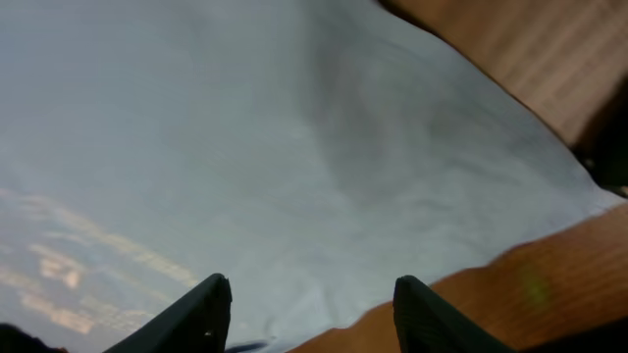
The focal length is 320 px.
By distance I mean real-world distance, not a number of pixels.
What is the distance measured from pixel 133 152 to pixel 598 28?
216mm

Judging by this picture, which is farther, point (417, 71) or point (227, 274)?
point (227, 274)

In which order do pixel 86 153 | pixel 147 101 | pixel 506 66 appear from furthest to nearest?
1. pixel 86 153
2. pixel 147 101
3. pixel 506 66

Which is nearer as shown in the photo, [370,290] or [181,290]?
[370,290]

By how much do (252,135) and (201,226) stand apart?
0.297 feet

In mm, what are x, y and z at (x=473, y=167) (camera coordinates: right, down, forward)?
(74, -4, 144)

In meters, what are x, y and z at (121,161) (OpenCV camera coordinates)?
(-0.115, -0.008, 0.192)

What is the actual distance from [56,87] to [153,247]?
13.2 cm

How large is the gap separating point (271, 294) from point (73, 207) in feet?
0.54

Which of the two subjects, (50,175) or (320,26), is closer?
(320,26)

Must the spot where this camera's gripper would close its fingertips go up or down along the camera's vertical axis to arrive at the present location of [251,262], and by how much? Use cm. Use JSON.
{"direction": "down", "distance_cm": 2.9}

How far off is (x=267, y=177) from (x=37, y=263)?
0.980 ft

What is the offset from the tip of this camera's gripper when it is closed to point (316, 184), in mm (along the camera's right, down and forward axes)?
(3, -30, 76)

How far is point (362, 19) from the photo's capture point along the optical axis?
0.12m

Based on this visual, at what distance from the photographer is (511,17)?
106 mm

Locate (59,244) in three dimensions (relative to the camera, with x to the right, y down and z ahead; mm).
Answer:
(-223, 62, 279)

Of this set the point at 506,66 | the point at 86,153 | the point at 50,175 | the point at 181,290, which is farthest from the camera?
the point at 181,290

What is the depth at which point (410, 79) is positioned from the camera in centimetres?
12.6

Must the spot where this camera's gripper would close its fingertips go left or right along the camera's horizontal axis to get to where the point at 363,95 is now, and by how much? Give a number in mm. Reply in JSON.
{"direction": "right", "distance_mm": 22}

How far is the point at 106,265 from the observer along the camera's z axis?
286 mm

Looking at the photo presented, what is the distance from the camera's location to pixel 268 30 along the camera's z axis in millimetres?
125

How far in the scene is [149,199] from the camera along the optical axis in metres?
0.21

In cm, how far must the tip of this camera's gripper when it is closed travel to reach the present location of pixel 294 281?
14.9

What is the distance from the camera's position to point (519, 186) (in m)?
0.14

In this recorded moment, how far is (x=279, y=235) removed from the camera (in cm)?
20.5

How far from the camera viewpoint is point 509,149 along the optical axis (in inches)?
5.32

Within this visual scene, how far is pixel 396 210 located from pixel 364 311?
112mm
